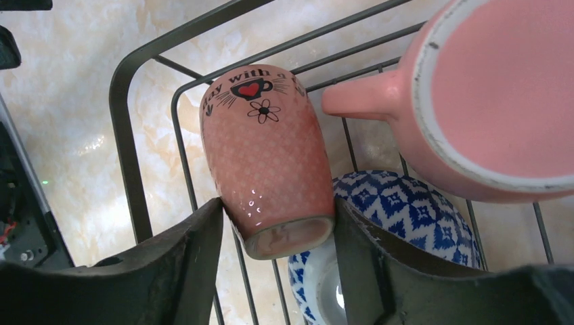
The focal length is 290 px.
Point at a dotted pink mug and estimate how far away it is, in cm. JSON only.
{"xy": [262, 138], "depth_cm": 13.1}
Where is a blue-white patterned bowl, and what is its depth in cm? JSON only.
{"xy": [405, 206], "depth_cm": 15.0}
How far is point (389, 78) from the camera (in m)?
0.10
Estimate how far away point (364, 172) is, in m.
0.18
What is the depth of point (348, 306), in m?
0.11
